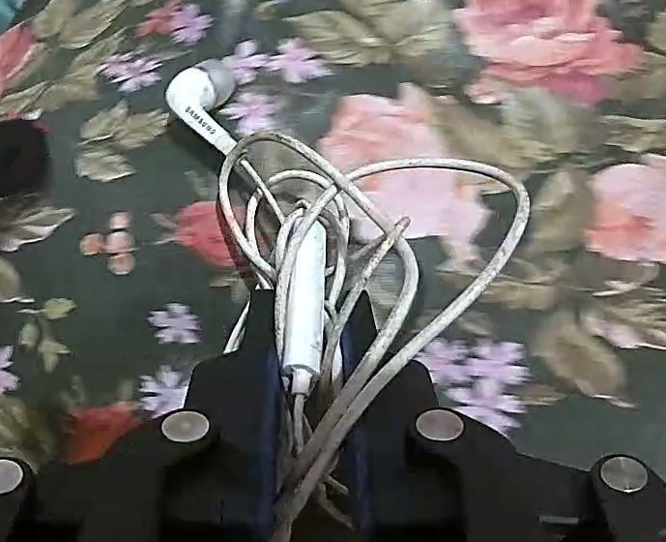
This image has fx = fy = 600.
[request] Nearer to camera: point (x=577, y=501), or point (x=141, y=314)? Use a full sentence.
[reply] Depth-wise, of point (x=577, y=501) and point (x=141, y=314), the nearer is point (x=577, y=501).
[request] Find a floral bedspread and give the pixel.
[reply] (x=656, y=105)
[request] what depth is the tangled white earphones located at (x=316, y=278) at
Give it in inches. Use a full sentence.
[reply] Judging by eye, the tangled white earphones located at (x=316, y=278) are 4.5 inches from the camera.
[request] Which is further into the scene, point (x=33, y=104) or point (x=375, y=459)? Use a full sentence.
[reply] Comparing how far point (x=33, y=104) and point (x=375, y=459) are from the camera, the farther is point (x=33, y=104).
